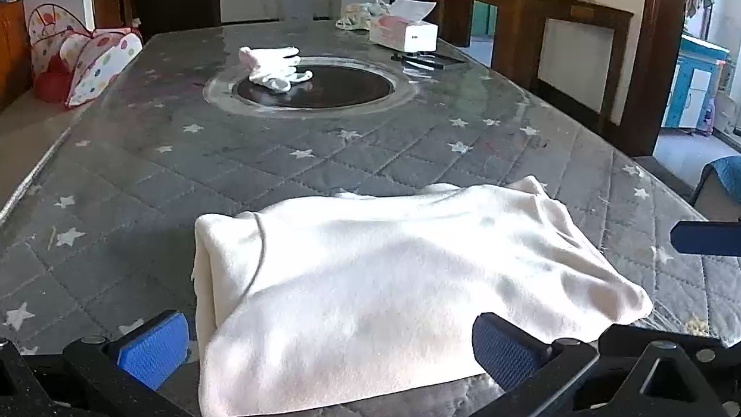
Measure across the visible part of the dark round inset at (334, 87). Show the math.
Physical size ≈ 23.3 cm
Edges: (235, 87), (393, 87)
Size in the image = 393 − 235 = 158 px
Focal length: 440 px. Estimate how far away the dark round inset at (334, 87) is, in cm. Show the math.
Distance = focal length × physical size ÷ size in the image = 440 × 23.3 ÷ 158 = 64.9 cm
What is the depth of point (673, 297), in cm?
25.2
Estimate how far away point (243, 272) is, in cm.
24.3
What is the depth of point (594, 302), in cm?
23.1
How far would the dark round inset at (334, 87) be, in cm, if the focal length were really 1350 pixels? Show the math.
Distance = focal length × physical size ÷ size in the image = 1350 × 23.3 ÷ 158 = 199.1 cm
